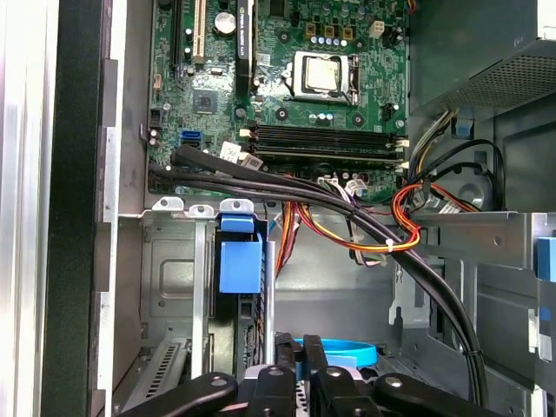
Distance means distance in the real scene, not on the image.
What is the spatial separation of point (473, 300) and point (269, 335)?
0.151 m

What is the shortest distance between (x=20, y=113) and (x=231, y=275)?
10.99 inches

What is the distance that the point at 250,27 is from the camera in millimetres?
255

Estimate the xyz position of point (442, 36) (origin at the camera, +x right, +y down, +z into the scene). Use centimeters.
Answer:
(14.4, -15.5, 29.8)

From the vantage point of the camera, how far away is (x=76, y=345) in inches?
5.82

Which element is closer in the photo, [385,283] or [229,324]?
[229,324]

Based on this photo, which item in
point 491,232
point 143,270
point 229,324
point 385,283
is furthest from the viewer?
point 385,283

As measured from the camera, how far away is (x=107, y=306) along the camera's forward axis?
15.7 centimetres

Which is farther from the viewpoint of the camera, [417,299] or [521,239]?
[417,299]

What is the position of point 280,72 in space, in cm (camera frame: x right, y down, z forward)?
(0.2, -13.3, 32.5)

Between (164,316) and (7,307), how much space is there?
139 mm

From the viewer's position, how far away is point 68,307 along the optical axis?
148mm

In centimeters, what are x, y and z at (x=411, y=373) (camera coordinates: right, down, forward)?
(11.7, 14.2, 30.0)

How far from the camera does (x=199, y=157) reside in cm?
25.0

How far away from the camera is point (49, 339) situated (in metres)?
0.146

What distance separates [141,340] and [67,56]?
0.236 metres

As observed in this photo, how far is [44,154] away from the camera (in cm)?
31.1

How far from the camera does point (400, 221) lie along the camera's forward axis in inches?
11.53

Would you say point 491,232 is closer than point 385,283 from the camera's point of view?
Yes

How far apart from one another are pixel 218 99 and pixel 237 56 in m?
0.067

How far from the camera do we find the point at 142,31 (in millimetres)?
281

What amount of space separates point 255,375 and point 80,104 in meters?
0.135

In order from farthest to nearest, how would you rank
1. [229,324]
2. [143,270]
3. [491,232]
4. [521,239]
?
[143,270] → [491,232] → [521,239] → [229,324]
